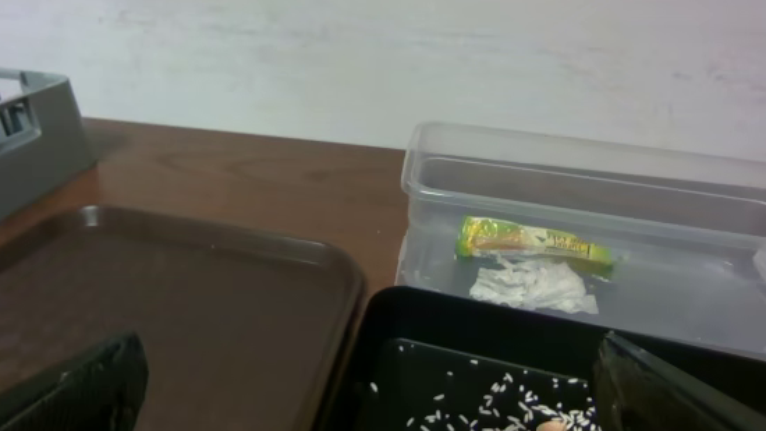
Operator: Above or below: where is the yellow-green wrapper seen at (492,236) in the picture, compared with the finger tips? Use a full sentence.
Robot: The yellow-green wrapper seen at (492,236) appears above the finger tips in the picture.
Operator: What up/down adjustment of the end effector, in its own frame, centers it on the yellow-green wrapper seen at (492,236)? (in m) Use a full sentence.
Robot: For the arm to point straight at the yellow-green wrapper seen at (492,236), its up/down shift in the gripper's own frame is 0.102m down.
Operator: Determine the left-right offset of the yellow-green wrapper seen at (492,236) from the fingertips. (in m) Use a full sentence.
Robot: The off-center distance of the yellow-green wrapper seen at (492,236) from the gripper centerline is 0.103m right.
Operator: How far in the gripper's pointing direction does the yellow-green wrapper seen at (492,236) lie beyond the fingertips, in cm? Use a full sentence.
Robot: In the gripper's forward direction, the gap from the tips to the yellow-green wrapper seen at (492,236) measures 25.2cm.
